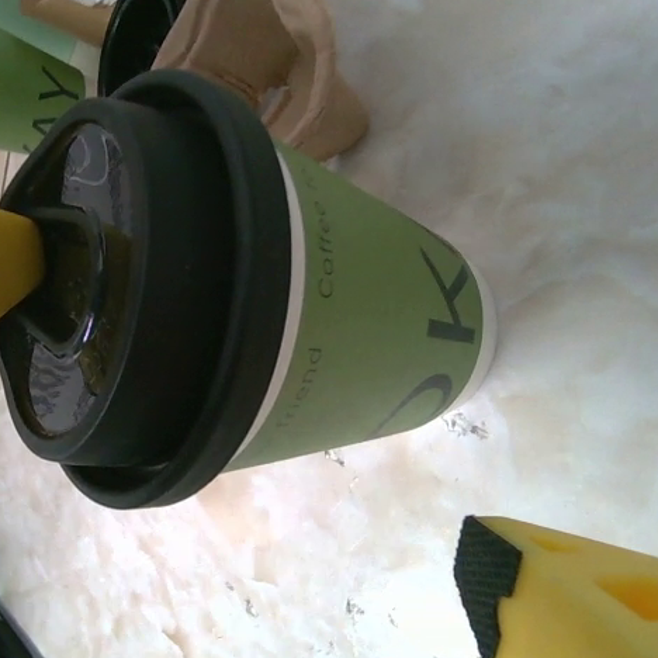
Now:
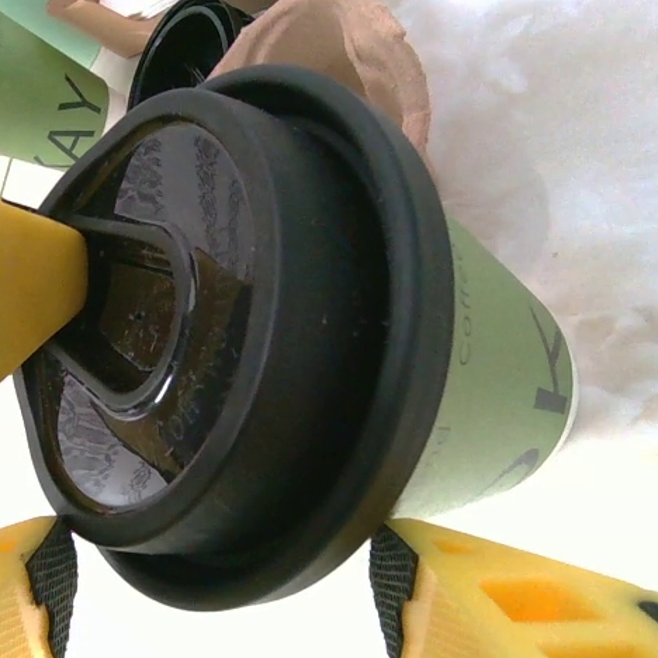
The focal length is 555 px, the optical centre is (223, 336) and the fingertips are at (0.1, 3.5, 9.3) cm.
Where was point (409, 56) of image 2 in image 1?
[318, 5]
